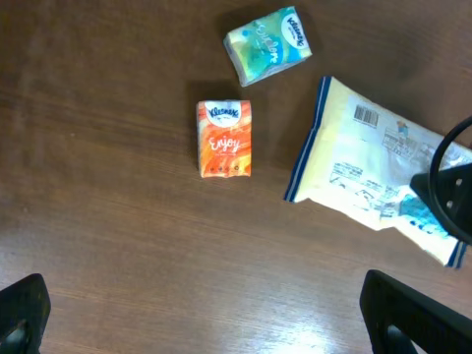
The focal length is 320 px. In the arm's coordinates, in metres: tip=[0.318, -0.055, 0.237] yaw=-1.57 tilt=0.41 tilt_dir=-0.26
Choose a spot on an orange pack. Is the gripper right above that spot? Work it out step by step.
Orange pack: pixel (224, 117)
Going straight down, the gripper lands at: (181, 195)
Gap right in the image ≈ 0.040 m
Gap up in the image ≈ 0.079 m
Image right, in the arm's axes = (cos(yaw), sin(yaw)) = (cos(-1.57), sin(-1.57)) = (0.001, -1.000)
Image up, in the arm's axes = (-sin(yaw), cos(yaw)) = (1.000, 0.001)
Move = gap right · image right + gap up · image up = 0.040 · (0.001, -1.000) + 0.079 · (1.000, 0.001) = (0.079, -0.040) m
New position = tip + move = (0.318, -0.055) + (0.079, -0.040) = (0.397, -0.095) m
Length of the move = √(0.079² + (-0.040)²) = 0.089 m
Lined up (within 0.02 m)? 0.089 ≥ 0.02, so no
